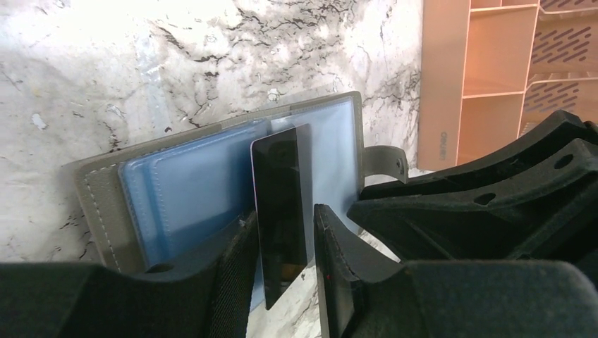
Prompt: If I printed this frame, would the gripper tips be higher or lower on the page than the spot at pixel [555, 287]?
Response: higher

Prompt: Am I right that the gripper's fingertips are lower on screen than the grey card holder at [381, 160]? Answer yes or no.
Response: yes

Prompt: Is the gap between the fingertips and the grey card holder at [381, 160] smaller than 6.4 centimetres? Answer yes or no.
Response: no

